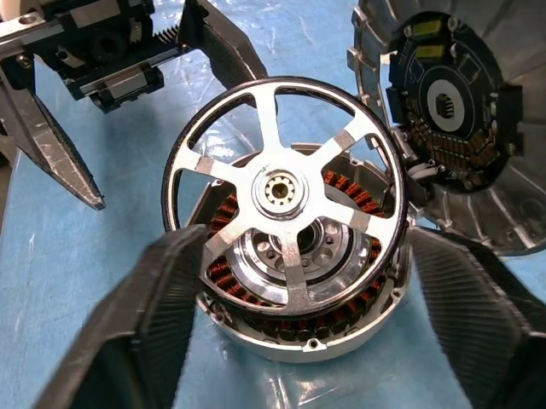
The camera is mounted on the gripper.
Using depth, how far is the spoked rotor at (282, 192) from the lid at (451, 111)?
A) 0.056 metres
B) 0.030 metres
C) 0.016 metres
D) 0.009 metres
A

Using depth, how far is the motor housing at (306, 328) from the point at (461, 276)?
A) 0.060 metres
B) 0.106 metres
A

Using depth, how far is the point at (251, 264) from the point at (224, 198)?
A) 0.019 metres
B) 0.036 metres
B

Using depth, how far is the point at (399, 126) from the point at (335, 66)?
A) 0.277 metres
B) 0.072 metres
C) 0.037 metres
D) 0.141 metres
D

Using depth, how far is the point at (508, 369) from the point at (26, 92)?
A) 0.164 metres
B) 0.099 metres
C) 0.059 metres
A

